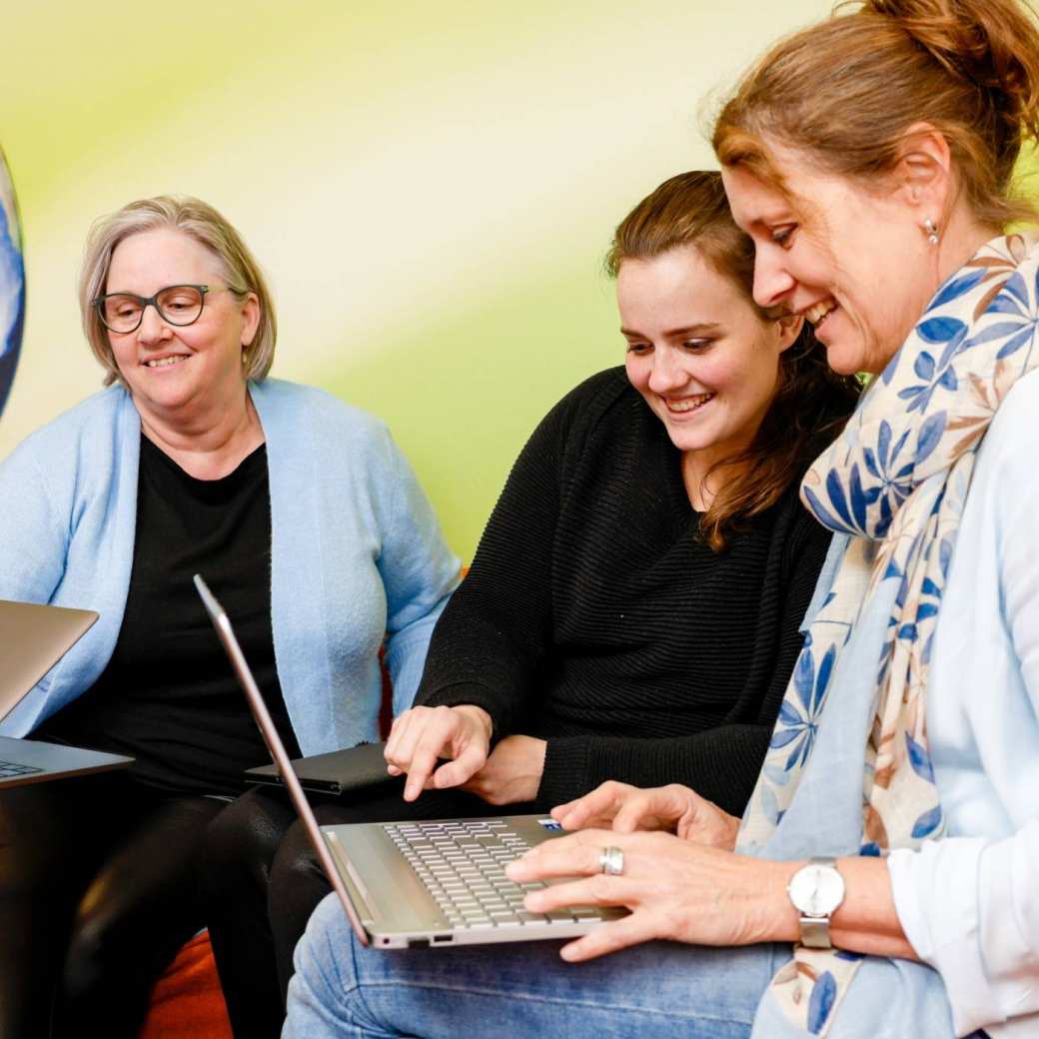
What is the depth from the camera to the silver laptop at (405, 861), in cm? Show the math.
Edges: (220, 639), (616, 913)
True size across the view ≈ 36.1 cm
Apparent size = sqrt((616 - 220)^2 + (913 - 639)^2) = 482 px
Focal length ≈ 1360 px
Distance from the camera = focal length * true size / apparent size = 1360 * 36.1 / 482 = 101.9 cm
